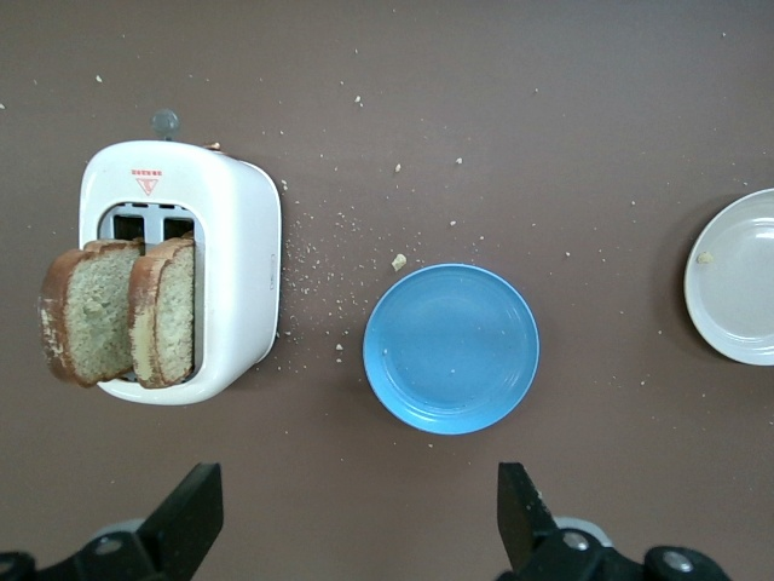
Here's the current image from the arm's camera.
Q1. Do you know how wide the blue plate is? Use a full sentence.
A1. The breadth of the blue plate is about 19.6 centimeters.

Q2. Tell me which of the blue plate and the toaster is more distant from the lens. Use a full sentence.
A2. Checking the blue plate against the toaster, the farther from the camera turns out to be the blue plate.

